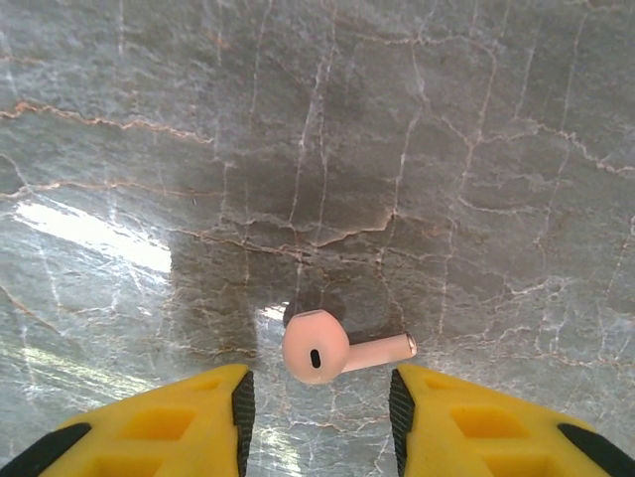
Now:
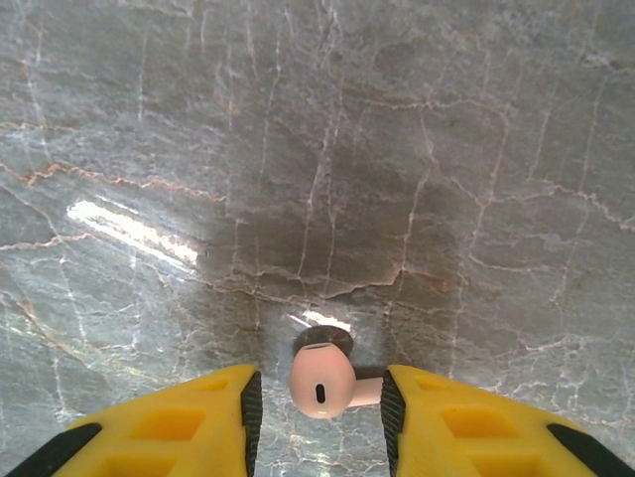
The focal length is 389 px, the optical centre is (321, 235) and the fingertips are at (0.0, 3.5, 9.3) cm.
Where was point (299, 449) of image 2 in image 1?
[291, 411]
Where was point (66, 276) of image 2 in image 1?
[37, 232]
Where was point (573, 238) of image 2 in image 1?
[555, 179]
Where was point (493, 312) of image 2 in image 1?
[481, 256]
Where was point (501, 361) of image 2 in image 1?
[488, 306]
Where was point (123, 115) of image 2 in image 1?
[102, 47]
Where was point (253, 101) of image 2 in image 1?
[243, 34]
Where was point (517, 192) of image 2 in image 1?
[504, 131]
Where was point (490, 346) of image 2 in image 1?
[478, 291]
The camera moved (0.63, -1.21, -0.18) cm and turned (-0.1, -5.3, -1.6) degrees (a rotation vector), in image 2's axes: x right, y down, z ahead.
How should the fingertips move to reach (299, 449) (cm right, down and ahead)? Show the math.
Match in image 1: (291, 411)
Lens distortion: small
Without the rotation = (291, 411) rotated by (0.1, 5.3, 1.6) degrees = (322, 409)
Disparity in y = 409 - 449 = -40 px
Pixels from centre = 409 - 235 = 174 px
Depth = (focal length * move down - pixels from centre * move ahead) / disparity = (389 * (-1.21) - 174 * (-0.18)) / (-40) = (-470.69 - (-31.32)) / (-40) = -439.37 / (-40) = 11.0 cm
Right of the camera = (x - centre x) * depth / focal length = (299 - 321) * 11.0 / 389 = -0.6 cm
Down from the camera = (y - centre y) * depth / focal length = (449 - 235) * 11.0 / 389 = 6.1 cm
From the fingertips = (right, down, depth) - fingertips = (-0.6, 6.1, 11.0) - (0.0, 3.5, 9.3) = (-0.6, 2.6, 1.7) cm
Would closing now pinch that exact spot? no
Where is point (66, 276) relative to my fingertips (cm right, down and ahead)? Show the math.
Match in image 1: (37, 232)
Lens distortion: small
Without the rotation = (37, 232) rotated by (0.1, 5.3, 1.6) degrees = (89, 225)
Disparity in y = 225 - 276 = -51 px
Pixels from centre = 225 - 235 = -10 px
Depth = (focal length * move down - pixels from centre * move ahead) / disparity = (389 * (-1.21) - (-10) * (-0.18)) / (-51) = (-470.69 - 1.8) / (-51) = -472.49 / (-51) = 9.3 cm
Right of the camera = (x - centre x) * depth / focal length = (66 - 321) * 9.3 / 389 = -6.1 cm
Down from the camera = (y - centre y) * depth / focal length = (276 - 235) * 9.3 / 389 = 1.0 cm
From the fingertips = (right, down, depth) - fingertips = (-6.1, 1.0, 9.3) - (0.0, 3.5, 9.3) = (-6.1, -2.5, 0.0) cm
Would closing now pinch that exact spot? no
